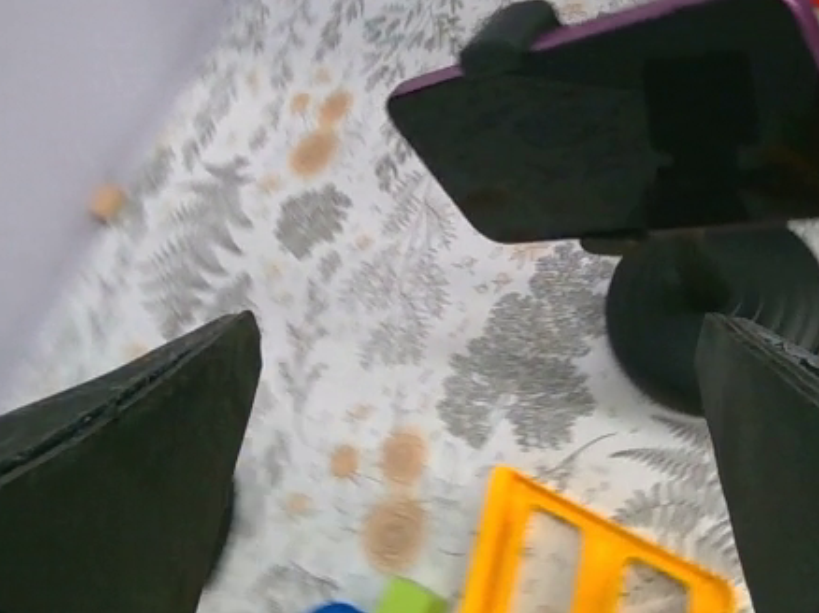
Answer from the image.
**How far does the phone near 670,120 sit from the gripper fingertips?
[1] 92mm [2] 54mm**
1

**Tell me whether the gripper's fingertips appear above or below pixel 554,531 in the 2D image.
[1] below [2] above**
2

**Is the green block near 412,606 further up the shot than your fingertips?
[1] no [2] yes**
1

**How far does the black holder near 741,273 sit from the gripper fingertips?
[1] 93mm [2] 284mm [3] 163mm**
2

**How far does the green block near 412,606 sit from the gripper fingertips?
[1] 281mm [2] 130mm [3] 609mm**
1

